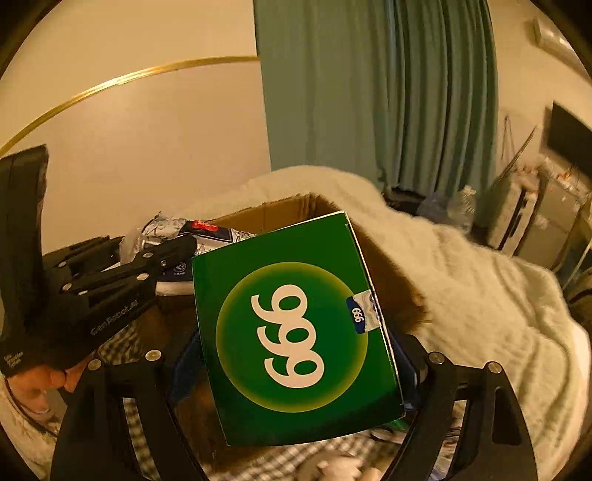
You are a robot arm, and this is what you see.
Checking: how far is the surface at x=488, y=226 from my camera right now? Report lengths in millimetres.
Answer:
It's roughly 1364mm from the lens.
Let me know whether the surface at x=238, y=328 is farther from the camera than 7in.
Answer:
no
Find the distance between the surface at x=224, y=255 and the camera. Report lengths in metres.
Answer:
I'd estimate 0.096m.
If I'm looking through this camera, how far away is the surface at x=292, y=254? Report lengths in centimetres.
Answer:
It's about 9.2cm away.
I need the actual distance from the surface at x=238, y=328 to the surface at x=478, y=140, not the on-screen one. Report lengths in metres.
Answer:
About 2.079m, straight-line.
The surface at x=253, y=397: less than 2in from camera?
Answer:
no
